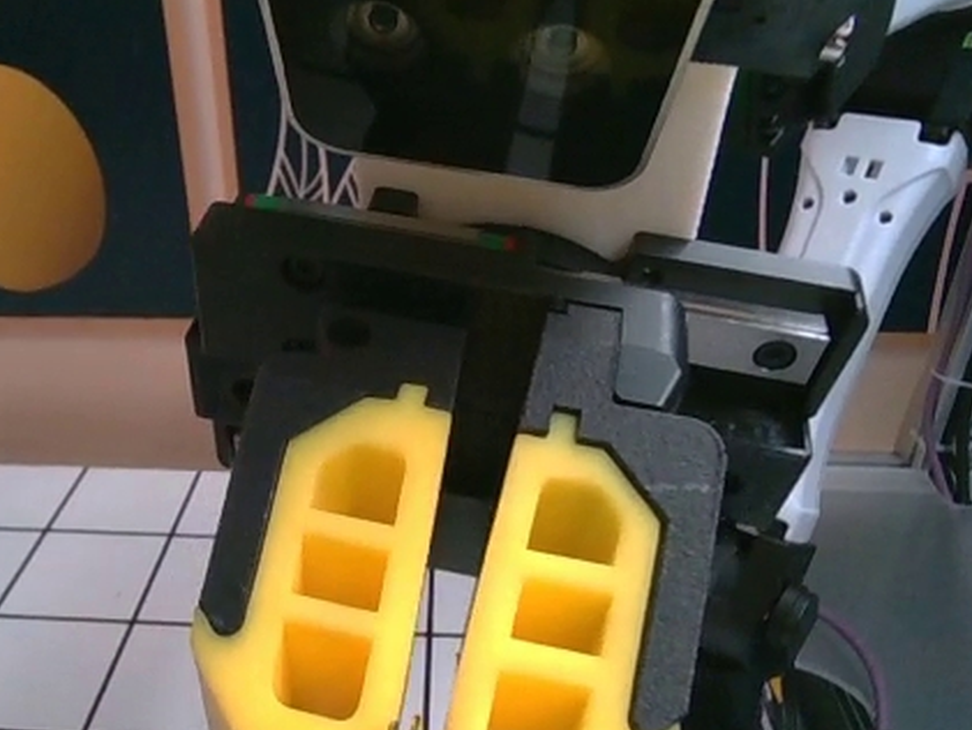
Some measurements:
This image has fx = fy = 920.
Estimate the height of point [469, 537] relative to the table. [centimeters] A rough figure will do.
31 centimetres
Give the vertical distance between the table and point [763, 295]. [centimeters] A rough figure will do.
36 centimetres
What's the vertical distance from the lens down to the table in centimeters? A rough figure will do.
41 centimetres
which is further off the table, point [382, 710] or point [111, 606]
point [382, 710]
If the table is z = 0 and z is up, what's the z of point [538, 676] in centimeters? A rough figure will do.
33 centimetres
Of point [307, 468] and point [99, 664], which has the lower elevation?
point [99, 664]
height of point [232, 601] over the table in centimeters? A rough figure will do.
34 centimetres
